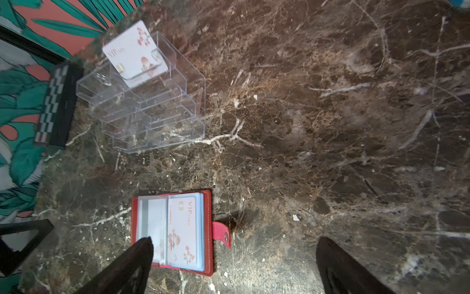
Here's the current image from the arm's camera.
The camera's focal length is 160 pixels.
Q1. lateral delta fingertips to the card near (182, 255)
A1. 75 mm to the left

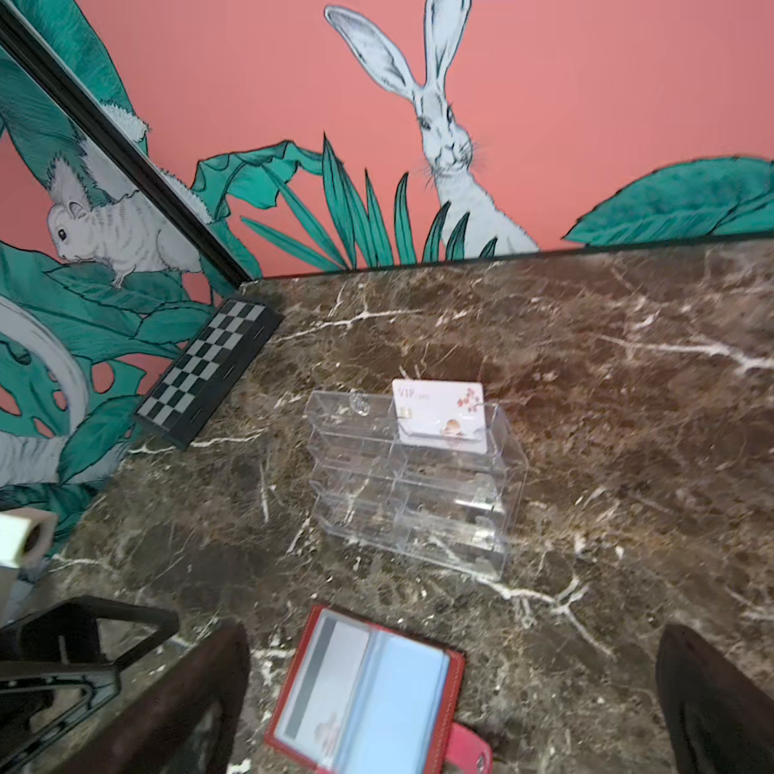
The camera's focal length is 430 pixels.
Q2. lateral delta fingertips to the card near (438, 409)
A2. 10 mm to the left

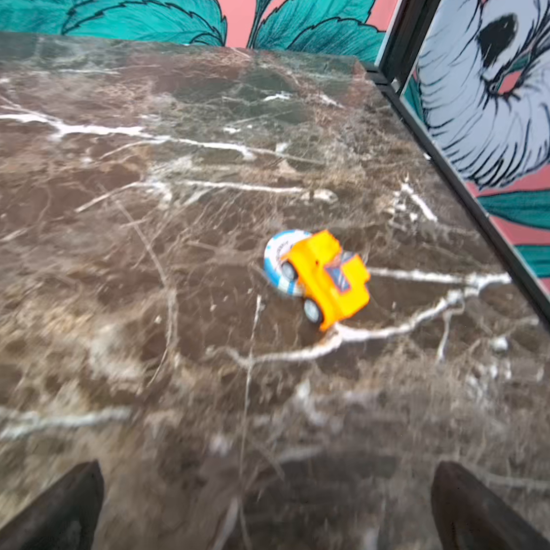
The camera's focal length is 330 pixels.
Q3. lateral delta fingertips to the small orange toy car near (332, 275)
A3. 32 mm to the right

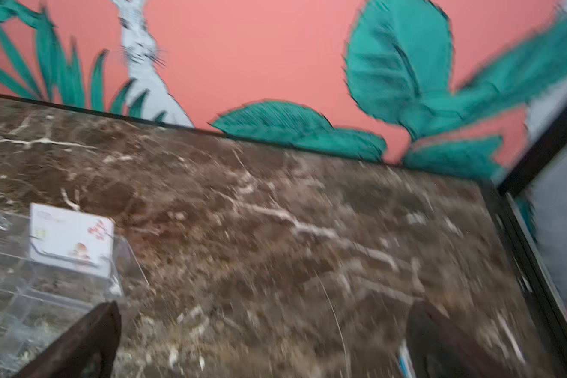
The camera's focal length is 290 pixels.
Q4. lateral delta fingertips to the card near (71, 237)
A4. 189 mm to the left

